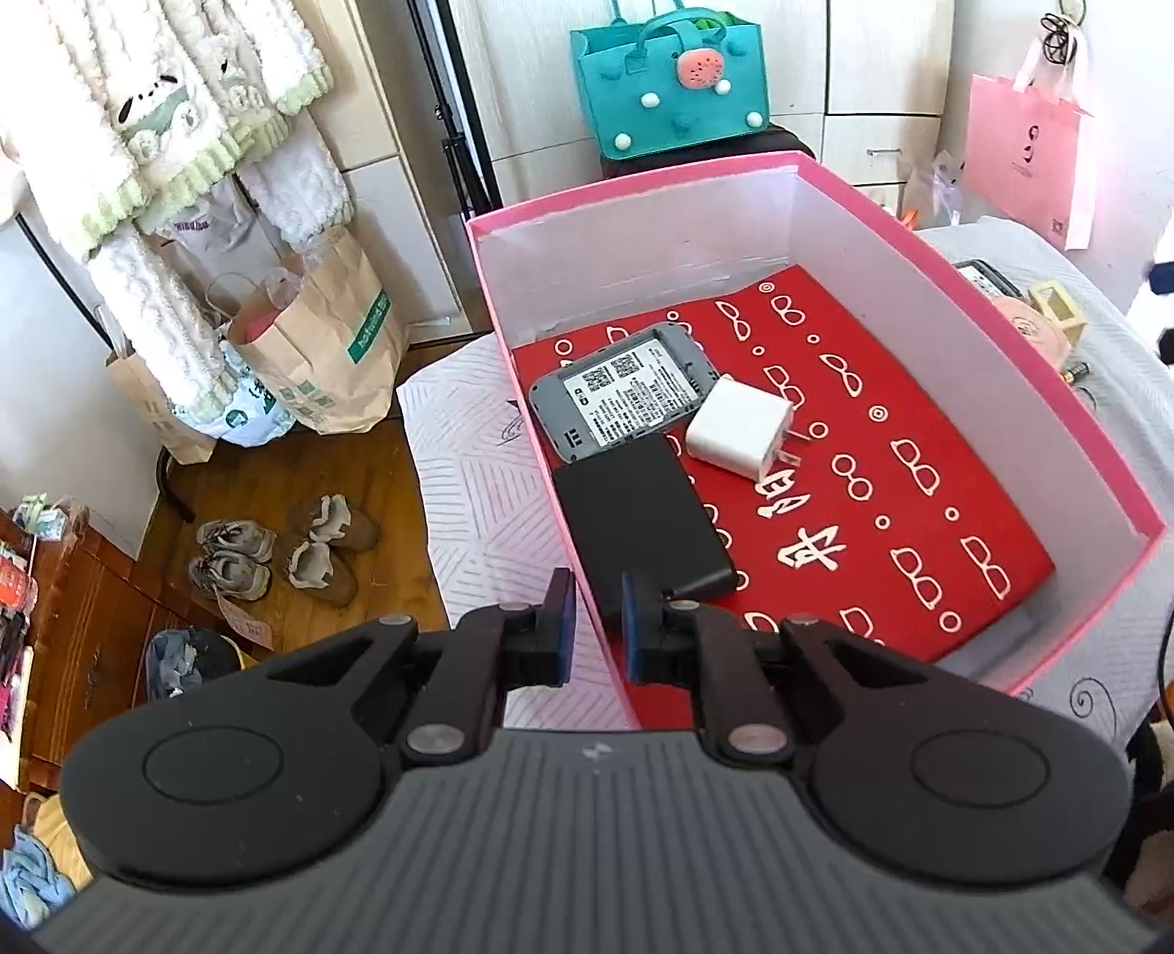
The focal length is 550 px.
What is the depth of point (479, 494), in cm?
27.1
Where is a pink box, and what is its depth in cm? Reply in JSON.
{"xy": [1028, 353], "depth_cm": 17.3}
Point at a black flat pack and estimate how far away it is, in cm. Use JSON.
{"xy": [643, 525], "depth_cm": 24.3}
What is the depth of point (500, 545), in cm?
25.1
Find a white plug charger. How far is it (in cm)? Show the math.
Location: (738, 430)
Endpoints: (697, 410), (782, 446)
Apparent span = √((782 - 697)² + (446 - 410)²) = 92 px
Actual span ≈ 4.6 cm
Depth = focal length × actual span / apparent span = 550 × 4.6 / 92 = 27.5 cm
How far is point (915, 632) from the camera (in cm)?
19.2
